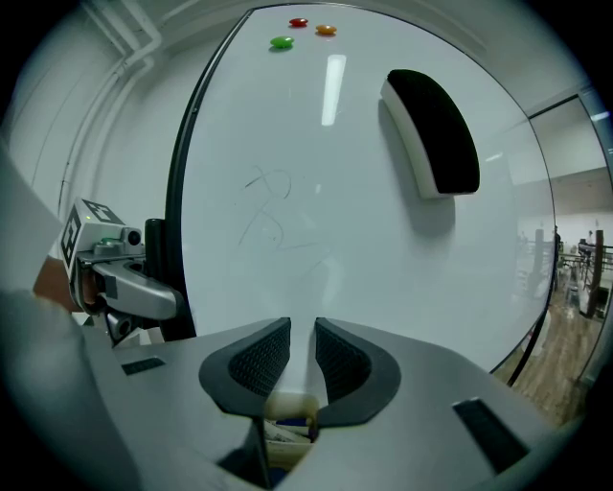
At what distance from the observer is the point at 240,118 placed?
153 mm

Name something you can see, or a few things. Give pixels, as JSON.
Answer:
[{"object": "green magnet", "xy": [281, 41]}, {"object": "board", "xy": [364, 222]}, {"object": "eraser", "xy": [436, 133]}]
